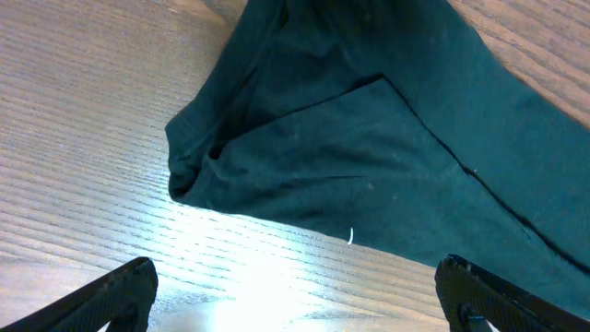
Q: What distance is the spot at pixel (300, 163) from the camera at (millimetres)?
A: 204 mm.
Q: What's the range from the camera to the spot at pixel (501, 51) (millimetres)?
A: Around 210 mm.
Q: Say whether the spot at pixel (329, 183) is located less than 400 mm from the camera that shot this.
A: yes
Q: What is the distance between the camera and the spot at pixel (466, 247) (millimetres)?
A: It's roughly 241 mm from the lens.
